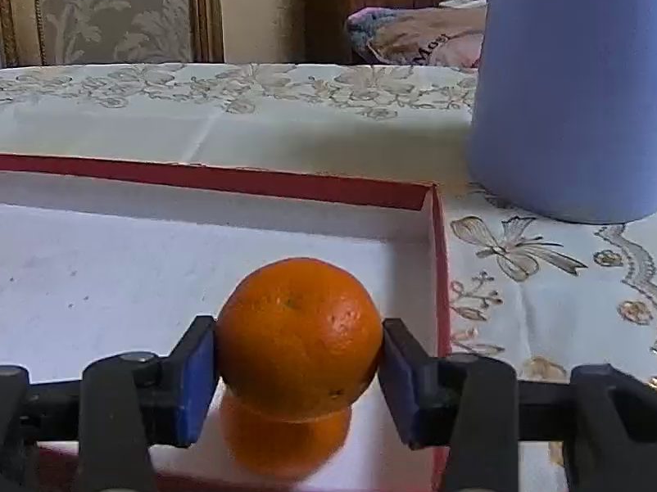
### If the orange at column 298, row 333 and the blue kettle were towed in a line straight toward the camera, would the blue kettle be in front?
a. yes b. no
b

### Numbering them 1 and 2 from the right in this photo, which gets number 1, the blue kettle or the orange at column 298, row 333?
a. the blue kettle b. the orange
a

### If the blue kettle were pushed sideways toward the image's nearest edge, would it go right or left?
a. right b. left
a

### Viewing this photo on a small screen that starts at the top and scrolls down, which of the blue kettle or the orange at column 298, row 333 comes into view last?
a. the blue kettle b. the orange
b

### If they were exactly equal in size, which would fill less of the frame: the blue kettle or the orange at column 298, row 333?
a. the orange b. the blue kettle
b

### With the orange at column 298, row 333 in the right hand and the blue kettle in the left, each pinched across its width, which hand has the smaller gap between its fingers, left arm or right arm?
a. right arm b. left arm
a

